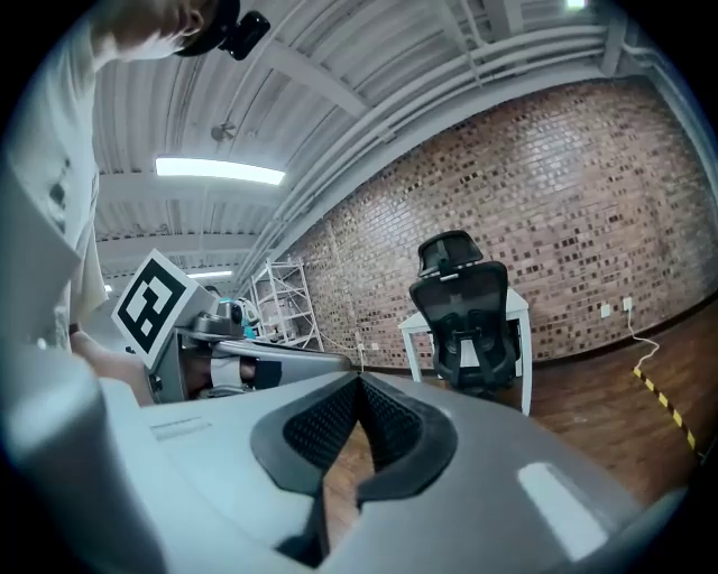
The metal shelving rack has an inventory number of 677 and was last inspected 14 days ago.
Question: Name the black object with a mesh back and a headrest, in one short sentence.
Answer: It is an office chair.

Question: Determine whether the chair at (469,312) or pixel (368,275) is closer to the camera. Use a full sentence.
Answer: From the camera's viewpoint, the closer of the chair at (469,312) and pixel (368,275) is the chair at (469,312).

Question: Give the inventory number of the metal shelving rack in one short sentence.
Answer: The rack's inventory number is 677.

Question: What's the depth to pixel (248,276)? Tell me briefly.
Answer: The picture puts pixel (248,276) at a depth of 14 ft.

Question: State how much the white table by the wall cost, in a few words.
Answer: Can't tell from the photo.

Question: Depth reading at pixel (434,185)? Tell me briefly.
Answer: From the lens, pixel (434,185) is about 5 ft away.

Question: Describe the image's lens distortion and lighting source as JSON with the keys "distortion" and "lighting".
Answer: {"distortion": "strong fisheye", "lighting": "ceiling lights"}

Question: Give the depth of pixel (221,280) relative to the camera. Use a full sentence.
Answer: In this image, the depth of pixel (221,280) is roughly 14 ft.

